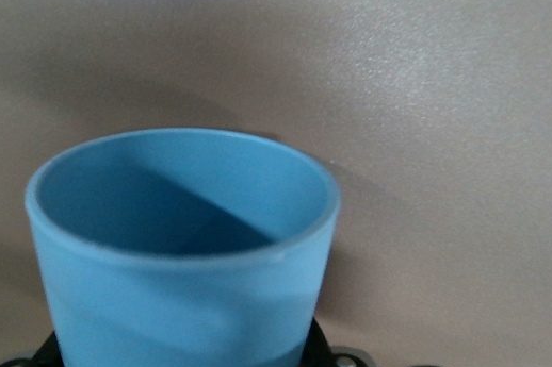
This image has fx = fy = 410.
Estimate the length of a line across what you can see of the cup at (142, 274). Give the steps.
Real size ≈ 6.5 cm
Edge pixels: (42, 274), (323, 274)
Size in the image = 323 - 42 = 281 px
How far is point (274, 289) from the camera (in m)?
0.086
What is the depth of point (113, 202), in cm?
12.9
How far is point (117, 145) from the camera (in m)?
0.124
